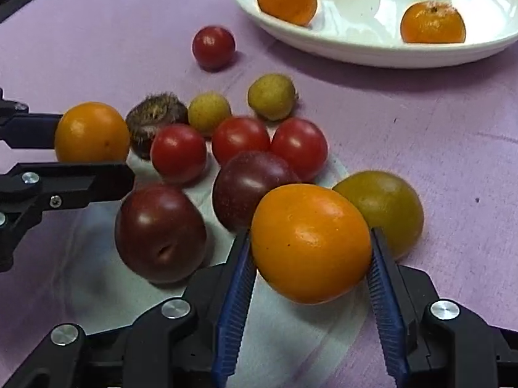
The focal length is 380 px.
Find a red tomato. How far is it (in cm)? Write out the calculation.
Location: (301, 143)
Opposite edges: (280, 124), (322, 167)
Size in pixels = √((322 - 280)² + (167 - 124)²) = 60 px
Real size ≈ 2.9 cm
Depth = focal length × real size / size in pixels = 380 × 2.9 / 60 = 18.4 cm
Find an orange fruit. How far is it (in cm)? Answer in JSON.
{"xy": [311, 238], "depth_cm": 9.8}
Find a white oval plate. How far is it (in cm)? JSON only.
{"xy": [356, 27], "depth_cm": 27.4}
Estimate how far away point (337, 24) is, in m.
0.278
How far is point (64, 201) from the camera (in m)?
0.119
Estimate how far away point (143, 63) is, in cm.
27.2
